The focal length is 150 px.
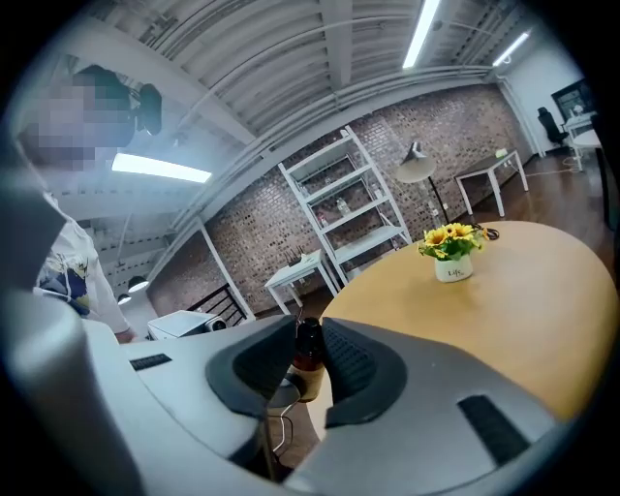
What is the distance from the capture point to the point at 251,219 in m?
2.65

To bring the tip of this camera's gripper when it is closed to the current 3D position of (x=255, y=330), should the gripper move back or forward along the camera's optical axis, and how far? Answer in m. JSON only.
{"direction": "back", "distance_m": 0.027}

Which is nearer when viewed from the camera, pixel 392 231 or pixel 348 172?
pixel 392 231

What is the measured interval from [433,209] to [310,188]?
214.5cm

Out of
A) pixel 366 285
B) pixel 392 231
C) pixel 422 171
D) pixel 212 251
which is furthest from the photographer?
pixel 212 251

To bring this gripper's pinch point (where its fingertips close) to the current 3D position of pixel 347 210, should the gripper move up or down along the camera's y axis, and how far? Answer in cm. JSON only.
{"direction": "up", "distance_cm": 44.9}

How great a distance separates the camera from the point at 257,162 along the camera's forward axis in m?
2.44

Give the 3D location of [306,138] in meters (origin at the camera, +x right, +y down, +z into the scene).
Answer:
(0.006, -1.789, 2.199)

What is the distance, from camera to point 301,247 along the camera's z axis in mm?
2556

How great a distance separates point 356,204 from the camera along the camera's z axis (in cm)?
225.1

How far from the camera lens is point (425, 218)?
2039 millimetres

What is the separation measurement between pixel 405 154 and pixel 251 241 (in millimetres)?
3184

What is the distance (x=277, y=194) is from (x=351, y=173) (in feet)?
4.50

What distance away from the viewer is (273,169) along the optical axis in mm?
2421

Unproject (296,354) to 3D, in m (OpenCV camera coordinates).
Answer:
(-0.007, 0.087, 0.096)

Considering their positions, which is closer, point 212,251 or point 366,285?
point 366,285

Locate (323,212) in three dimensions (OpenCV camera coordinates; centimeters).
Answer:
(27.7, -48.5, 236.7)

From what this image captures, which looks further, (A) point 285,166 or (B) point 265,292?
(B) point 265,292

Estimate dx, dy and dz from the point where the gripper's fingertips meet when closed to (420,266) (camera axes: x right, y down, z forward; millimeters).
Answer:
(503, 55, 425)

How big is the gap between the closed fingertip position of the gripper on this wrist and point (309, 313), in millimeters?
2284

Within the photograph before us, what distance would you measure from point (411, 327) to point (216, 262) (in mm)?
3558

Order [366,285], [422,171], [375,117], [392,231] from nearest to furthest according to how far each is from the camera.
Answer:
1. [422,171]
2. [366,285]
3. [392,231]
4. [375,117]

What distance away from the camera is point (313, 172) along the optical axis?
222.3 cm

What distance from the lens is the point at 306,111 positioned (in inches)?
65.46

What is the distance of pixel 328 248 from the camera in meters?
1.77

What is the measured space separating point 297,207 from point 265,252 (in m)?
1.03

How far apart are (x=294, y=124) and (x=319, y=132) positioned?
51.7 centimetres
